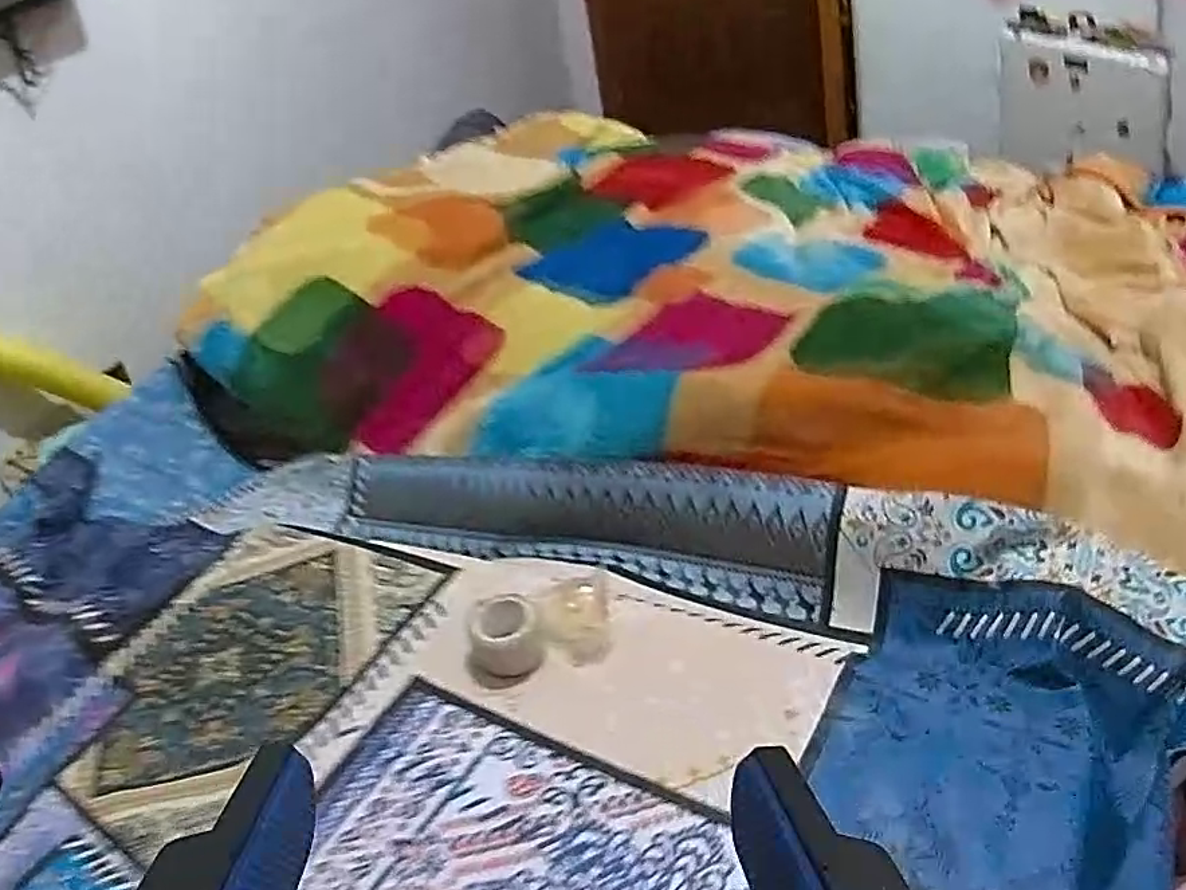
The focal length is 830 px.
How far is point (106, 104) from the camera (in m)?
1.164
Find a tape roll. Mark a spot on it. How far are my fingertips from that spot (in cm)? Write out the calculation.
Where the fingertips would meet: at (520, 787), depth ≈ 12.9 cm
Tape roll: at (506, 636), depth ≈ 41.5 cm
Ahead = object depth − fingertip depth = 41.5 − 12.9 = 28.6 cm
Right of the fingertips ≈ -0.5 cm
Down from the fingertips ≈ 0.2 cm
Straight-line distance = √(ahead² + right² + down²) = √(28.6² + (-0.5)² + 0.2²) = 28.6 cm
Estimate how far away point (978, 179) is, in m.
0.871
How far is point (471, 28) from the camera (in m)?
2.007
